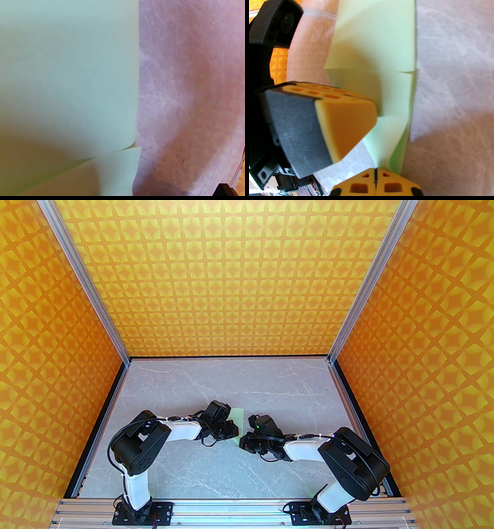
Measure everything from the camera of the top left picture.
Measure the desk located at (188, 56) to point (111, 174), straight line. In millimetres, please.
around 88 mm
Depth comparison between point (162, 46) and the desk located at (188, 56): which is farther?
the desk located at (188, 56)
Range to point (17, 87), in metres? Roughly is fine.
around 0.06 m
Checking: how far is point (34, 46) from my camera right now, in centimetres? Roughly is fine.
around 6 cm
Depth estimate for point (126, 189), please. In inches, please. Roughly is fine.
around 4 in
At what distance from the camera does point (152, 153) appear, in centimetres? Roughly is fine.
around 12 cm
